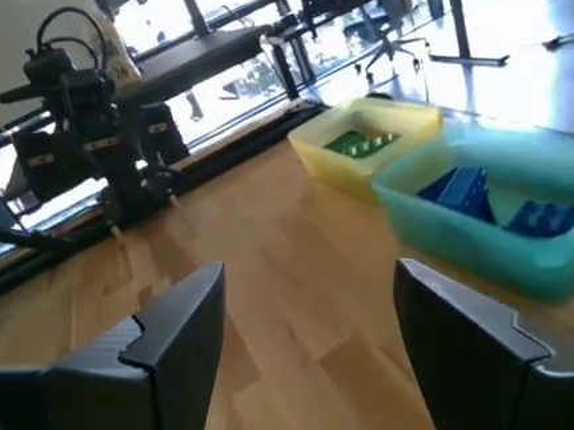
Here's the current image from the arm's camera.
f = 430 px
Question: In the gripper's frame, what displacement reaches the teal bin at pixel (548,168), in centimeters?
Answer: right: 23.4 cm; down: 4.9 cm; forward: 27.4 cm

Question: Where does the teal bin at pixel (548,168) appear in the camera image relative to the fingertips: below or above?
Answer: above

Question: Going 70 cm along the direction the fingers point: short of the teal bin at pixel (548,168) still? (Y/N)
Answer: N

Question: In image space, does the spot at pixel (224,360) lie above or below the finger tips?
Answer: below

